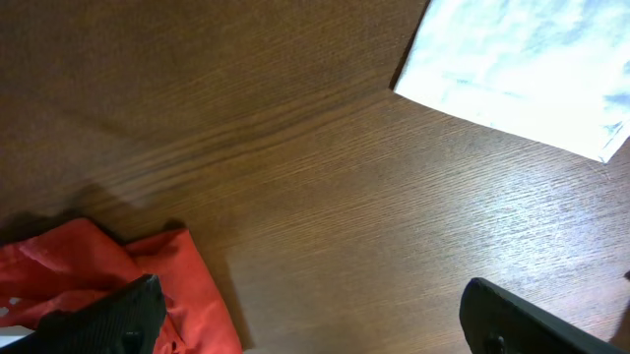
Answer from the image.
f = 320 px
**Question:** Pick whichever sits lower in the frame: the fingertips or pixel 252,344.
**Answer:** Pixel 252,344.

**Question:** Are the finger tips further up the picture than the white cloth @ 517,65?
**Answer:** No.

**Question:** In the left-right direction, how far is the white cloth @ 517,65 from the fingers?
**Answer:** Right 14.8 centimeters.

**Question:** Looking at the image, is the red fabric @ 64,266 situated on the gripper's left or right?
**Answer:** Left.

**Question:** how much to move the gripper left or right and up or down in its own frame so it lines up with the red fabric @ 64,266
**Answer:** Left 21.4 centimeters, then down 11.3 centimeters.

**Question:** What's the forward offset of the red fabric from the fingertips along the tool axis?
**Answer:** 14.1 centimeters.

